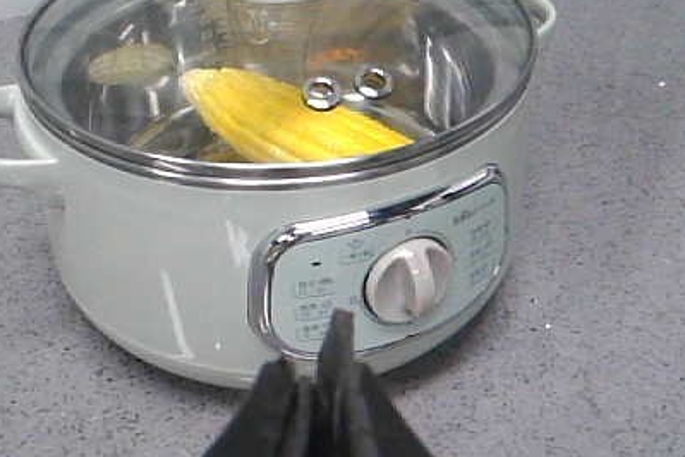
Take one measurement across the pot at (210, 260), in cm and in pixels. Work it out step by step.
Real span ≈ 24.3 cm
Opposite edges: (21, 40), (512, 250)
Span in pixels = √((512 - 21)² + (250 - 40)²) = 534 px
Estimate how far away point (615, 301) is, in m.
0.446
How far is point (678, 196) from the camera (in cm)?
51.4
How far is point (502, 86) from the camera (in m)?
0.361
